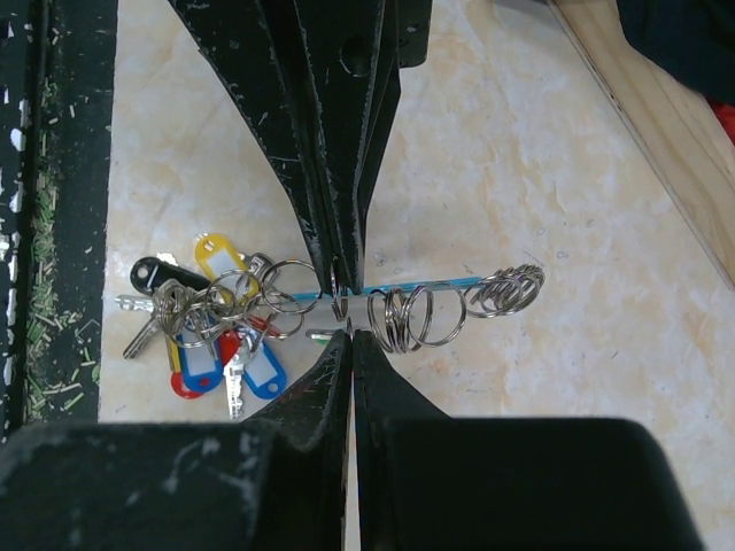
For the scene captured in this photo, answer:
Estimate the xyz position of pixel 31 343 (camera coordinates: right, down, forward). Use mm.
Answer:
(-191, 37, 253)

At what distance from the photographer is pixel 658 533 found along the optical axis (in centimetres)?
3.0

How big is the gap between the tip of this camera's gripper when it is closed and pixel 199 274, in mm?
154

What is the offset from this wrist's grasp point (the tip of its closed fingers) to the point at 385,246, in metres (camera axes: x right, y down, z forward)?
(0.016, -0.042, 0.152)

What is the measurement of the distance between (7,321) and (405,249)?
0.232 metres

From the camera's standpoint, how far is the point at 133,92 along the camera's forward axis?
0.860 feet

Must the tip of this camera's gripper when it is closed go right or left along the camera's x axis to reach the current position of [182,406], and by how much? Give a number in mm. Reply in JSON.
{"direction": "left", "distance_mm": 104}

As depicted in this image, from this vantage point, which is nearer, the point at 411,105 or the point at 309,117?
the point at 309,117

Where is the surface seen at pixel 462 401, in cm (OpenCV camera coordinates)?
(6.6, 8.5, 31.2)

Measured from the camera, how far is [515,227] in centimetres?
33.1

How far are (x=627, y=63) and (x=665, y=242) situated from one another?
0.147 metres

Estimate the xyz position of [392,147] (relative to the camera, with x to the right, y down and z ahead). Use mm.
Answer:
(17, -90, 307)

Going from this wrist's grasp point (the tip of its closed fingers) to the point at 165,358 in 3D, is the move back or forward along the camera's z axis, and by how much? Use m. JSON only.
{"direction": "forward", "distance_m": 0.110}

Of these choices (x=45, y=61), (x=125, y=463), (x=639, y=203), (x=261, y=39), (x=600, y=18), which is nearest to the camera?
(x=125, y=463)

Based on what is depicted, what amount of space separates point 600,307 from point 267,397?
260 millimetres

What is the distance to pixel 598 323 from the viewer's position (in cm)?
34.9

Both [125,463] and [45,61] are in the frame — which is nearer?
[125,463]

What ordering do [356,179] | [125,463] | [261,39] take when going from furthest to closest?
[356,179] → [261,39] → [125,463]

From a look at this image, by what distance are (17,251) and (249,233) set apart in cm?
12.3

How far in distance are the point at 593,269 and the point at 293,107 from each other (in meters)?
0.310

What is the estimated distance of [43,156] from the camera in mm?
260

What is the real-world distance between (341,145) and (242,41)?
3.3cm

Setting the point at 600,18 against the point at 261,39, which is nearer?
the point at 261,39

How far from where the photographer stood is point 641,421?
35.6 centimetres

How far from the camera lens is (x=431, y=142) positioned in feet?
1.035

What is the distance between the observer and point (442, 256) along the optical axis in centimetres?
31.3

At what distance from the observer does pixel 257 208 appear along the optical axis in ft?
0.916
